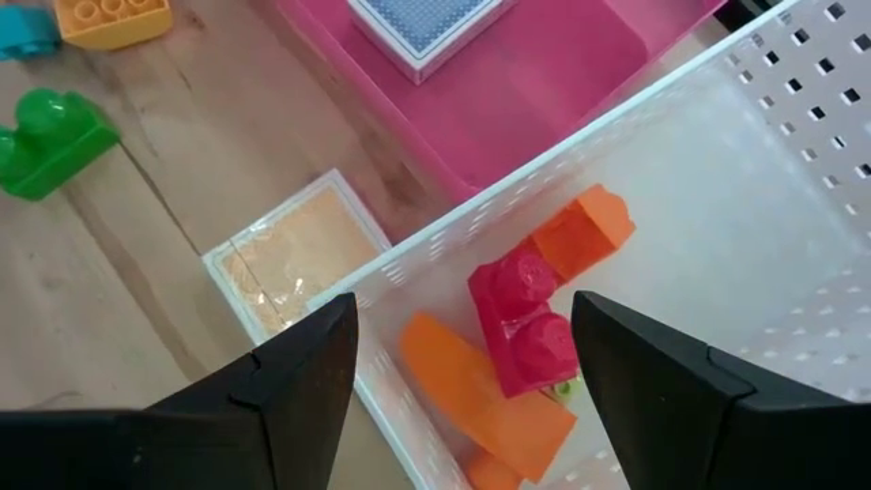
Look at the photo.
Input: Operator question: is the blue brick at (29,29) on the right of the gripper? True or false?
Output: False.
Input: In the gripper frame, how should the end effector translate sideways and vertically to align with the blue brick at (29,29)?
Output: 0.245 m to the left; 0.083 m up.
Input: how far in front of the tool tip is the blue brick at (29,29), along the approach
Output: 0.186 m.
